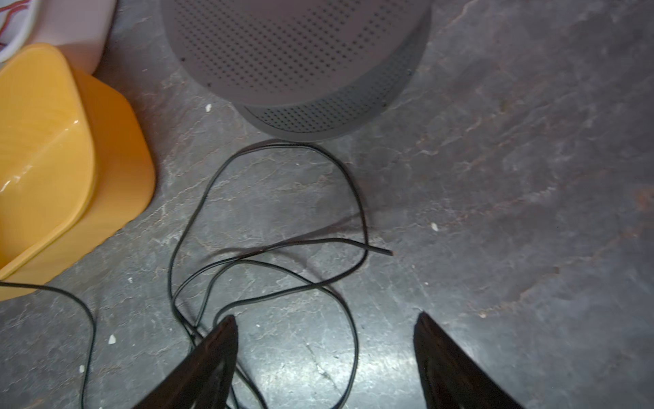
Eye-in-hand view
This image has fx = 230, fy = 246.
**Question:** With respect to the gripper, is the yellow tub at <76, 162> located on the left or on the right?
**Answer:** In the photo, the yellow tub at <76, 162> is found to the left of the gripper.

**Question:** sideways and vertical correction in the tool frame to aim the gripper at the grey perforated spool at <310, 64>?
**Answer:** The sideways and vertical offset from the gripper's axis to the grey perforated spool at <310, 64> is 0.2 in to the left and 3.6 in up.

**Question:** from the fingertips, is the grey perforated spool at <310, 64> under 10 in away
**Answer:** Yes.

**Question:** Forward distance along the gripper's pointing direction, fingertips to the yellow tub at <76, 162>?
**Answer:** The yellow tub at <76, 162> lies ahead of the gripper tips, along the gripper axis, by 7.5 in.

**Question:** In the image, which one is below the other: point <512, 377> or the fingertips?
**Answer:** In the image, point <512, 377> is below the fingertips.

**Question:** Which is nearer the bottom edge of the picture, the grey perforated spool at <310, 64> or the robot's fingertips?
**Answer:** The robot's fingertips are closer to the bottom edge than the grey perforated spool at <310, 64>.

